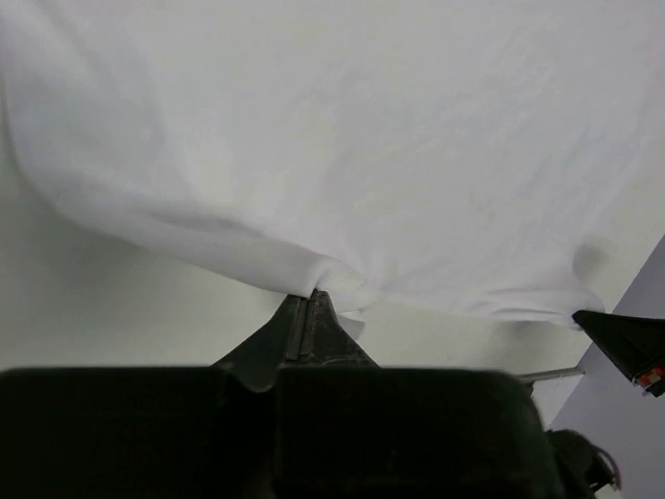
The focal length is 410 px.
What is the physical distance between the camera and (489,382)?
3.4 cm

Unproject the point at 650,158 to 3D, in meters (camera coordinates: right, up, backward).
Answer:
(0.395, 0.115, -0.488)

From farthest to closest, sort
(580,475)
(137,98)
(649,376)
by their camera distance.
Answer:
1. (580,475)
2. (649,376)
3. (137,98)

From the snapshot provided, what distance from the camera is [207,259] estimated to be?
25.2 centimetres

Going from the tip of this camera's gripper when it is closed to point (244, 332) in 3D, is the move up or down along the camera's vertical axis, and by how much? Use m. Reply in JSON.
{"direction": "down", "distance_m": 0.041}

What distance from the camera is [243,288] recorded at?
28.0 centimetres

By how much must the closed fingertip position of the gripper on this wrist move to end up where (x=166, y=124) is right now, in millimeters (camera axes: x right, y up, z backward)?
(-75, 82, -57)

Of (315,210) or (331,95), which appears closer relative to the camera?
(331,95)

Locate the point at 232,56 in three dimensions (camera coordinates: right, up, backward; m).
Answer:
(-0.047, 0.100, -0.207)

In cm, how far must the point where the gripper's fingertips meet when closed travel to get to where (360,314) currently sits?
20.9

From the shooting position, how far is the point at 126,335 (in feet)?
0.828

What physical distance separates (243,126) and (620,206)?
508 mm

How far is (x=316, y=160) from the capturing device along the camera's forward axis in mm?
260

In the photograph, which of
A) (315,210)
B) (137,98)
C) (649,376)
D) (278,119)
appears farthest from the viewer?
(649,376)

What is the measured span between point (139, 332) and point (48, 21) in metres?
0.171

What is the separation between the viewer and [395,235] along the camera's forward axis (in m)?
0.329

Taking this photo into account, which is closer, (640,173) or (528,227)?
(528,227)

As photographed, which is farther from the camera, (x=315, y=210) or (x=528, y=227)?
(x=528, y=227)

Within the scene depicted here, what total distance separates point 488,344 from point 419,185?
286mm

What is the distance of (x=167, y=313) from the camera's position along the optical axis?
26.0 cm

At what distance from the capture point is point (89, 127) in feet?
0.624

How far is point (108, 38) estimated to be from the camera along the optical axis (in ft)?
0.583

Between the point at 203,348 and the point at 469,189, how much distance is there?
0.248 m

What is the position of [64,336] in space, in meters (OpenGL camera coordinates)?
(-0.150, -0.048, -0.234)

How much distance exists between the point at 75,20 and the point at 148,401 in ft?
0.646

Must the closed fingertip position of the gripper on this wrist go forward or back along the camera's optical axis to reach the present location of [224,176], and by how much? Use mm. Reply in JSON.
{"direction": "forward", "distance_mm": 85}

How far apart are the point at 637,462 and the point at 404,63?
78.2 centimetres
